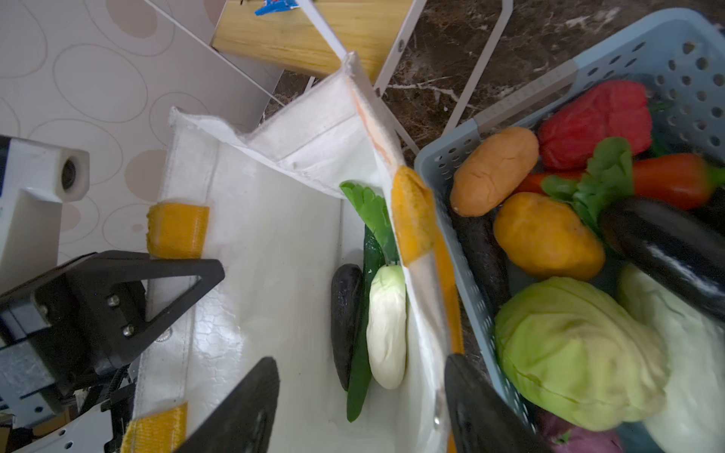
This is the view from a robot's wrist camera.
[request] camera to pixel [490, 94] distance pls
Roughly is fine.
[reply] The depth is 310 mm.
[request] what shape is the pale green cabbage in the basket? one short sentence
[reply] It's roughly round, like a slightly flattened ball.
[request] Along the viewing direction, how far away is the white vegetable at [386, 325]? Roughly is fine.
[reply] Approximately 267 mm.
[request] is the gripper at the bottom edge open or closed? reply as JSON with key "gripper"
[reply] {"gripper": "open"}
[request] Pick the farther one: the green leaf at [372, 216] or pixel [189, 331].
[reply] The green leaf at [372, 216] is further away.
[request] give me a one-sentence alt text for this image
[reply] A robot's wrist view of a white bag with a few vegetables inside, next to a blue-grey basket full of assorted produce.
